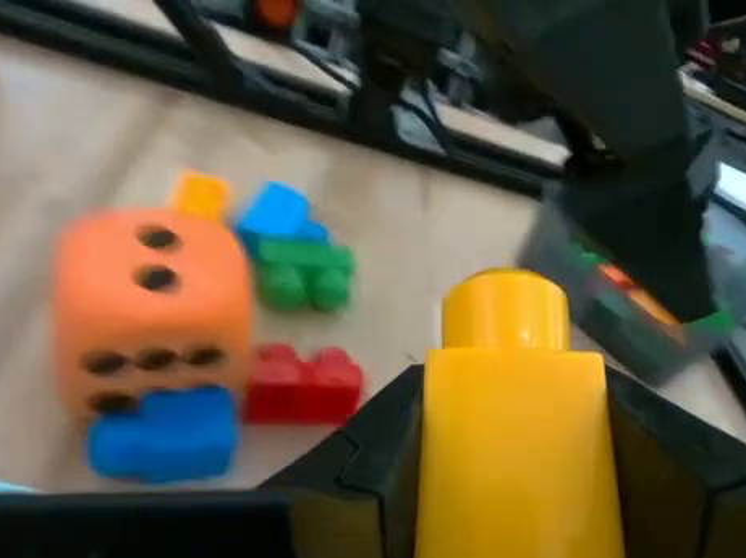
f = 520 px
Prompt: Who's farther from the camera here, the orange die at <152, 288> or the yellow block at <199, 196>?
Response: The yellow block, by depth.

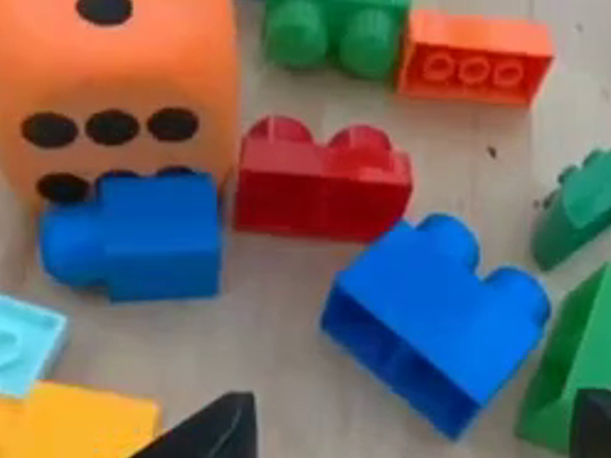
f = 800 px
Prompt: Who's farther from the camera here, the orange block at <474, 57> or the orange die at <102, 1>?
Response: The orange block, by depth.

